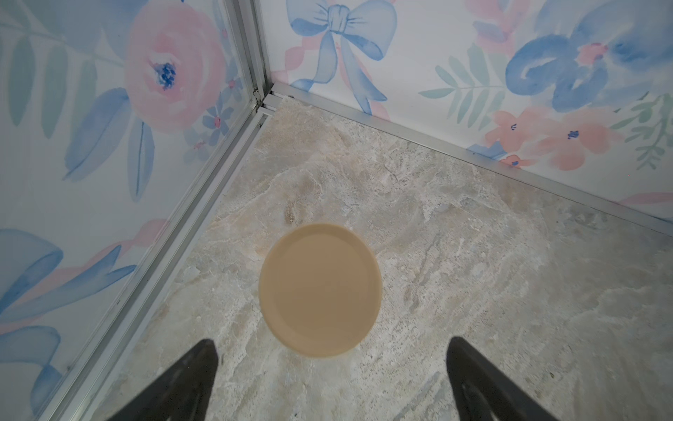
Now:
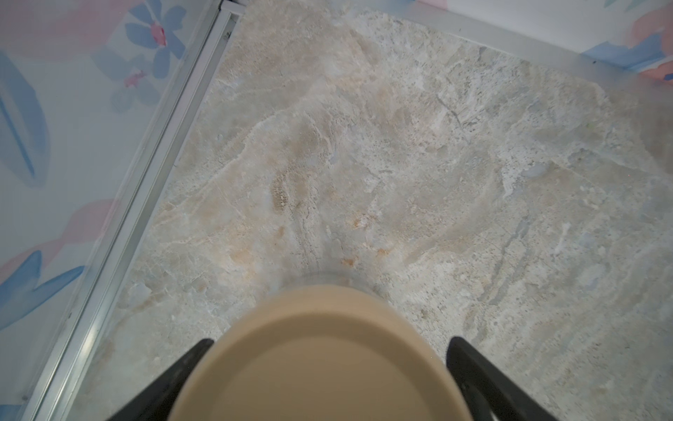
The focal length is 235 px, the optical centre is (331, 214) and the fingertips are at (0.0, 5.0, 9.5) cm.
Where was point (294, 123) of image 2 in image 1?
[300, 175]
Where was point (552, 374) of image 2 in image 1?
[460, 330]
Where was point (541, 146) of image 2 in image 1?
[444, 195]
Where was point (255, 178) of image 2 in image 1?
[274, 205]
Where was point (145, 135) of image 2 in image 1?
[195, 180]
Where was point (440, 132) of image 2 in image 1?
[386, 184]
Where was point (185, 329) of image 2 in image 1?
[221, 297]
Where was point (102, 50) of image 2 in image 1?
[188, 128]
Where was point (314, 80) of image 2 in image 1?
[313, 153]
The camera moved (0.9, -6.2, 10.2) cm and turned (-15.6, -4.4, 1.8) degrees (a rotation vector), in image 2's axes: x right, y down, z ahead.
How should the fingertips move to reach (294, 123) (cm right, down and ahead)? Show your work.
In image 1: (300, 175)
Lens distortion: small
Corrected for the turn = (300, 175) rotated by (15.6, 4.4, -1.8) degrees = (314, 106)
Shift in x = 314 - 294 = 20 px
Pixels from centre = 314 - 331 = -17 px
Depth = (focal length · move right - pixels from centre · move ahead) / shift = (235 · 0.9 - (-17) · 10.2) / 20 = (211.5 - (-173.4)) / 20 = 384.9 / 20 = 19.2 cm
Right of the camera ≈ -3.1 cm
Down from the camera ≈ -7.0 cm
Offset = (right, down, depth) - fingertips = (-3.1, -7.0, 19.2) - (0.0, 5.0, 9.5) = (-3.1, -12.0, 9.7) cm
If I closed now, would that point be between the fingertips? no
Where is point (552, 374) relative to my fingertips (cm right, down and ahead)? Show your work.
In image 1: (460, 330)
Lens distortion: small
Corrected for the turn = (460, 330) rotated by (15.6, 4.4, -1.8) degrees = (474, 258)
Shift in y = 258 - 374 = -116 px
Pixels from centre = 258 - 214 = 44 px
Depth = (focal length · move down - pixels from centre · move ahead) / shift = (235 · (-6.2) - 44 · 10.2) / (-116) = (-1457 - 448.8) / (-116) = -1905.8 / (-116) = 16.4 cm
Right of the camera ≈ 15.5 cm
Down from the camera ≈ 10.4 cm
Offset = (right, down, depth) - fingertips = (15.5, 10.4, 16.4) - (0.0, 5.0, 9.5) = (15.5, 5.4, 6.9) cm
If I closed now, would that point be between the fingertips? no
